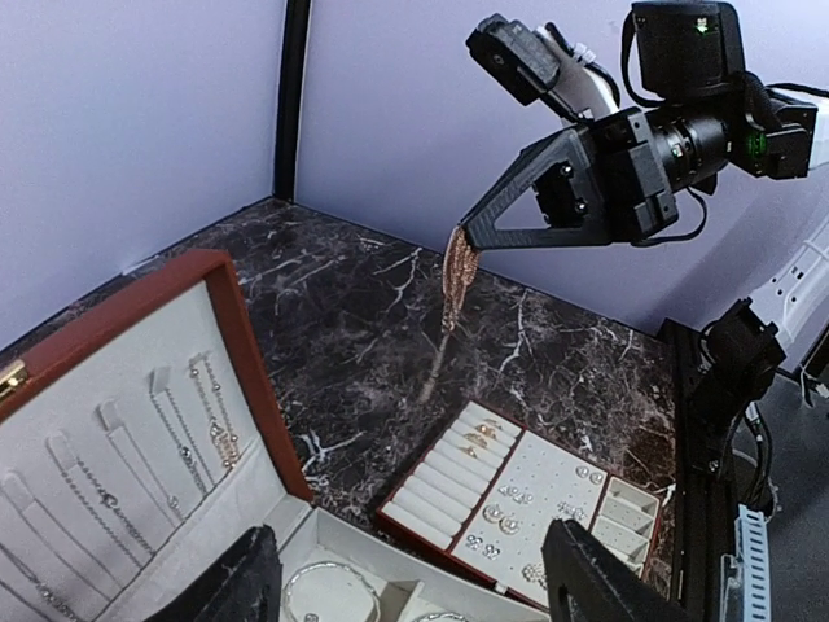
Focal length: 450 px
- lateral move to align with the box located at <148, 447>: left 4.6 inches
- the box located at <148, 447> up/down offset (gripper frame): down 1.4 inches
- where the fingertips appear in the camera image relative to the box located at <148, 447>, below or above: below
